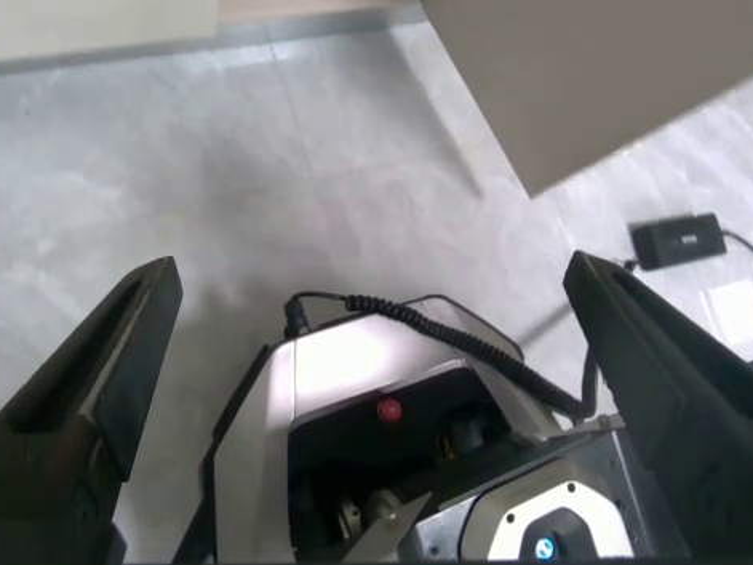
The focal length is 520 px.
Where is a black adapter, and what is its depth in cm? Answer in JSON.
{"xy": [673, 240], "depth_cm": 109.8}
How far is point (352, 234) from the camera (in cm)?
93.9
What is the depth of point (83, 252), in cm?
79.9
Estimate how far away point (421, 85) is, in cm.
102.3
